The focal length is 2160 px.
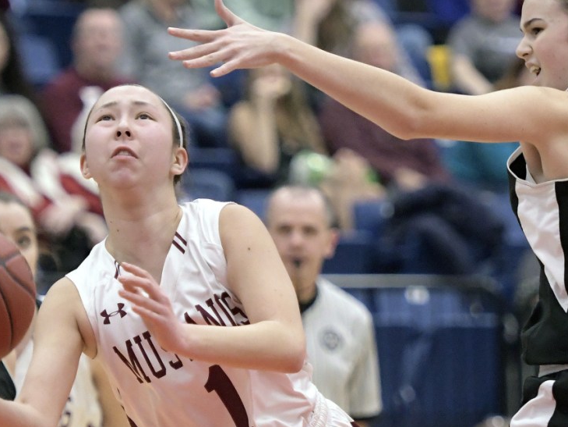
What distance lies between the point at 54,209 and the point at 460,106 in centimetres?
765

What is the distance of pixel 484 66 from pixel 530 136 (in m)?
14.1

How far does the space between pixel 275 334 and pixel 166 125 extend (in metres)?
1.06

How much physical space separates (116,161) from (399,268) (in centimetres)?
893

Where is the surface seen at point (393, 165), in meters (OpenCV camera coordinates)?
(0.88, -0.39, 17.36)

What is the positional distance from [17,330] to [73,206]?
25.2 feet

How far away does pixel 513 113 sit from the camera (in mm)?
5765

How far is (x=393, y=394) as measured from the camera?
14.1 m

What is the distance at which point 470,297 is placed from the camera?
47.5 ft

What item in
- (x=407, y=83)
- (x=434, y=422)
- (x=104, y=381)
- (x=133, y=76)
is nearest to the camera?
(x=407, y=83)

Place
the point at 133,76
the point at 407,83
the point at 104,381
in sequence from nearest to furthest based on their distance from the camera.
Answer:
the point at 407,83 < the point at 104,381 < the point at 133,76

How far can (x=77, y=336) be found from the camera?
6338mm

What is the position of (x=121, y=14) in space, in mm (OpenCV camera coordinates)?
(-1325, -1616, 17582)

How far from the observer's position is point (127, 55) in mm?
17237

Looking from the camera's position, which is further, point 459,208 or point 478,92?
point 478,92

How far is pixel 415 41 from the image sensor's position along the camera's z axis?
20398mm

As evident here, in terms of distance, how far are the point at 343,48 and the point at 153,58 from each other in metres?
1.99

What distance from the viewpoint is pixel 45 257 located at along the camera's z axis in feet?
41.1

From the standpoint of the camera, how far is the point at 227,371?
20.8 feet

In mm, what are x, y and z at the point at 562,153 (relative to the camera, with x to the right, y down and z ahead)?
(765, -165, 5938)

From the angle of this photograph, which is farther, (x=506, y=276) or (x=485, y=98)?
(x=506, y=276)

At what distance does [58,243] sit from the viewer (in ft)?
42.4
